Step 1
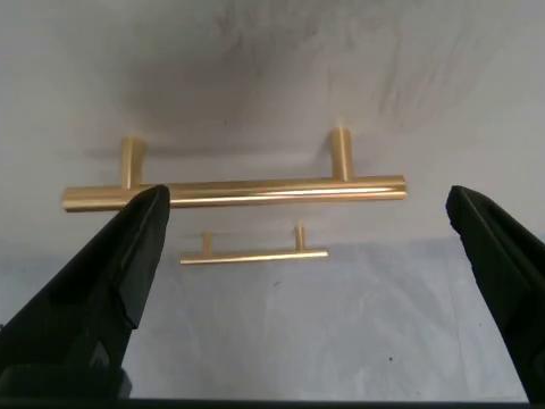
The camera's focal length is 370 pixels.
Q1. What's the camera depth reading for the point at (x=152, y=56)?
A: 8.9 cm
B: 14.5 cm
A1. B: 14.5 cm

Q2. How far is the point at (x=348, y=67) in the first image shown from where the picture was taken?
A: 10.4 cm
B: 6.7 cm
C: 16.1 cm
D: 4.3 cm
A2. C: 16.1 cm

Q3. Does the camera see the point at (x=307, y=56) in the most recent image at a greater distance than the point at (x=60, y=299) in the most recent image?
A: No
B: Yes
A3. B: Yes

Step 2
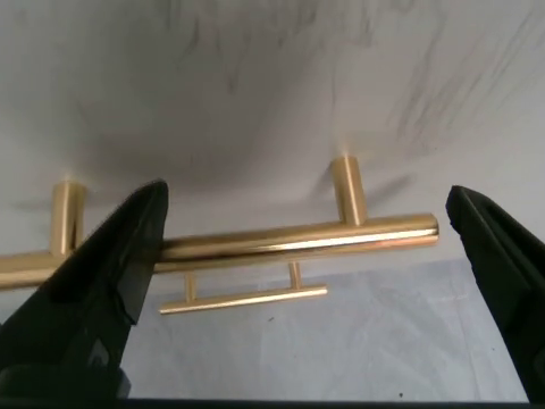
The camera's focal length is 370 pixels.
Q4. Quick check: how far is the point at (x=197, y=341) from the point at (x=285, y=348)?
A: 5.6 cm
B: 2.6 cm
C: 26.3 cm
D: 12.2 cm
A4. D: 12.2 cm

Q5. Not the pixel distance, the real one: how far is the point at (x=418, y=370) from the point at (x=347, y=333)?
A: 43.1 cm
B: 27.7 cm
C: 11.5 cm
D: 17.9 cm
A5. C: 11.5 cm

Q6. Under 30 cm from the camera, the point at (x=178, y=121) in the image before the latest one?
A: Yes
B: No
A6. A: Yes

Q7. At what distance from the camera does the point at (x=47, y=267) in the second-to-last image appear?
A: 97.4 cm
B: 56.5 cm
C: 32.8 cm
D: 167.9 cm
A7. B: 56.5 cm

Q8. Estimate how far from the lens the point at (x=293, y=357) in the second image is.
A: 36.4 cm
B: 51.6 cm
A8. B: 51.6 cm

